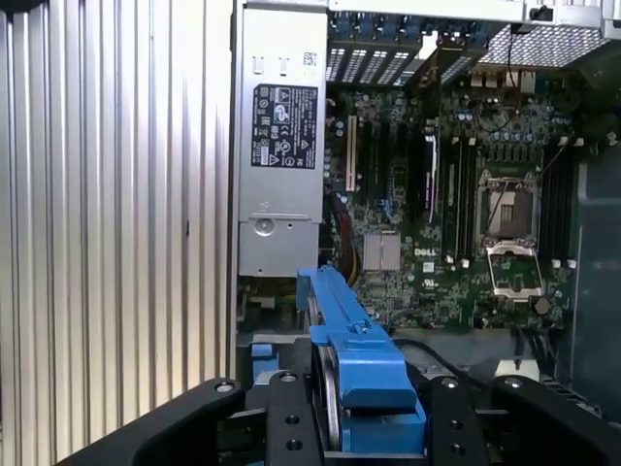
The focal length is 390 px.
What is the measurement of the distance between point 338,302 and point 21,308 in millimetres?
471

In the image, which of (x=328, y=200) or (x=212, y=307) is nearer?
(x=328, y=200)

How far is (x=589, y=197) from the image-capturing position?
46.6cm

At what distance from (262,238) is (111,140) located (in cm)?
28.5

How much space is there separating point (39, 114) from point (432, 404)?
54.7cm

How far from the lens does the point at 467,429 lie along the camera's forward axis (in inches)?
3.42

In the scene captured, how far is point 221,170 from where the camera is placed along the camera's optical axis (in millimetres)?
479

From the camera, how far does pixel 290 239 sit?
1.026 ft

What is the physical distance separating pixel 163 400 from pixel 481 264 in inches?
16.94

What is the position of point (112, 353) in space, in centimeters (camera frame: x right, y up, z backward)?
(-24.4, -14.2, -47.0)

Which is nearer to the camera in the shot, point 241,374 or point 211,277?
point 241,374

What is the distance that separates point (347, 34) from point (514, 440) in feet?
1.080

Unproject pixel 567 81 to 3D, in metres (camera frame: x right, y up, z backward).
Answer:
(0.305, 0.187, -0.451)

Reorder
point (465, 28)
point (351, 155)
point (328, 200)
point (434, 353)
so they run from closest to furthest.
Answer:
point (465, 28) < point (328, 200) < point (351, 155) < point (434, 353)

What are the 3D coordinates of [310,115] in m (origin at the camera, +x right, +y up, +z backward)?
(0.000, 0.099, -0.308)

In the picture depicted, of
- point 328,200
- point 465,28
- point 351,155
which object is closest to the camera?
point 465,28

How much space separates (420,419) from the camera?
0.339ft

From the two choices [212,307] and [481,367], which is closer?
[481,367]

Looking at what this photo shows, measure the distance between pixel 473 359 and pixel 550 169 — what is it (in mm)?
259

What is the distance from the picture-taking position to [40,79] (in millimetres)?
459

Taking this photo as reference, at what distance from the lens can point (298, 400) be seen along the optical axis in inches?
3.98

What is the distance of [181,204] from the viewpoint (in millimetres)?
477

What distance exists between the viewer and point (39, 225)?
1.528 feet
